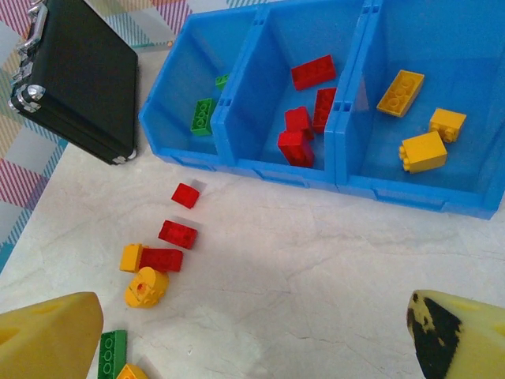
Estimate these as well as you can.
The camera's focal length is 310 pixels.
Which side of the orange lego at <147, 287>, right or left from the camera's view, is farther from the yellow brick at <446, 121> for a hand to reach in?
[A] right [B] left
B
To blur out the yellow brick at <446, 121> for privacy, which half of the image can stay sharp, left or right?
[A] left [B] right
A
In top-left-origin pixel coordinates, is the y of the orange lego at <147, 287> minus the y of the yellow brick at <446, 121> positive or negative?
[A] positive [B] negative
A
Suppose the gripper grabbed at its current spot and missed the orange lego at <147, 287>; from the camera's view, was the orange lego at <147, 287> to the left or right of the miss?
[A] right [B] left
B
